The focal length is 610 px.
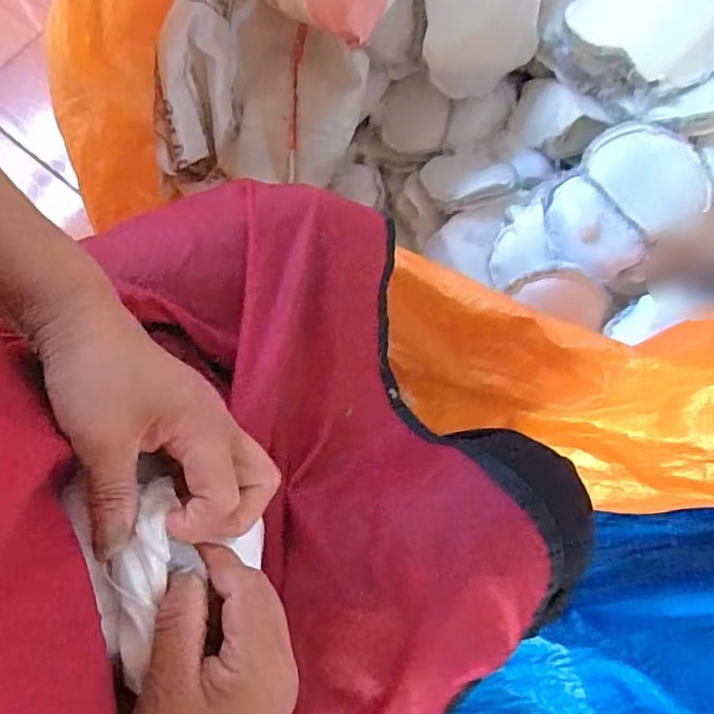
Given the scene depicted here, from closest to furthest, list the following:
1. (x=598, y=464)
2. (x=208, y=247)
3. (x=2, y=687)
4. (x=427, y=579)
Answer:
(x=2, y=687), (x=427, y=579), (x=208, y=247), (x=598, y=464)

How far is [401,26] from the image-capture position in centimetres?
75.8

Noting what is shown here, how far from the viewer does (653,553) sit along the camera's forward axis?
814mm

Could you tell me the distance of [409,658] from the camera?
363 mm

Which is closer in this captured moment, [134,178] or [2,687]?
[2,687]

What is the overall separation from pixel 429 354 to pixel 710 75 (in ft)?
1.437

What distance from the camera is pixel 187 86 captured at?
69.5 centimetres

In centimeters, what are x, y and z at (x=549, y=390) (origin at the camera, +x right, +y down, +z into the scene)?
(18.5, 3.1, 60.1)

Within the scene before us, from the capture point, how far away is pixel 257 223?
46.9 centimetres

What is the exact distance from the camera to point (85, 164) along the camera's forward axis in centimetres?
57.6

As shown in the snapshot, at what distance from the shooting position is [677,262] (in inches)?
28.82

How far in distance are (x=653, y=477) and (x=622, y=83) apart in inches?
17.72

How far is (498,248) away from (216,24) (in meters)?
0.417

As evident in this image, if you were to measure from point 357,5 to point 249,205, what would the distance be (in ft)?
1.081

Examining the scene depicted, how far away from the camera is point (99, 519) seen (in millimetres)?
278

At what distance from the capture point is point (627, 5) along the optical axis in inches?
27.09

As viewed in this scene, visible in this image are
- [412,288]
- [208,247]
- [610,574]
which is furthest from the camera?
[610,574]

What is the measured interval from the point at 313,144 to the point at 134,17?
245 mm

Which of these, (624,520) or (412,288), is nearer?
(412,288)

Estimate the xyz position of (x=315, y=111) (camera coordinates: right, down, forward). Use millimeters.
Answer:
(-52, -299, 737)

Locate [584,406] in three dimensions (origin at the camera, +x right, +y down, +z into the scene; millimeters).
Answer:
(217, 47, 600)

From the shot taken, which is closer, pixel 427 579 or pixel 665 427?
pixel 427 579

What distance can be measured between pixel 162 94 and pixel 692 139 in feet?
1.937
